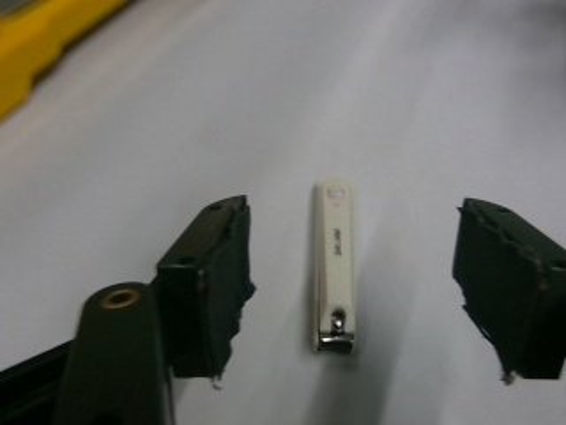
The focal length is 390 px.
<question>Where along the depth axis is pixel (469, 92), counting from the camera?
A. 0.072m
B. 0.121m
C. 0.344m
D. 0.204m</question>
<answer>D</answer>
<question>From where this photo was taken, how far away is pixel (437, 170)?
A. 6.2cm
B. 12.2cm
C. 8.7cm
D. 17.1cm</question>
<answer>D</answer>
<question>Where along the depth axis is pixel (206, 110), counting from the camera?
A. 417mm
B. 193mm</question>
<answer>B</answer>
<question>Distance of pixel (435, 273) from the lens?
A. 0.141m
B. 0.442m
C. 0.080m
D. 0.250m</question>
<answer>A</answer>
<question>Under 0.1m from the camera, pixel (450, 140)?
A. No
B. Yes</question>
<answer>A</answer>
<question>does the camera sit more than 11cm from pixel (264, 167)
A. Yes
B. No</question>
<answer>A</answer>
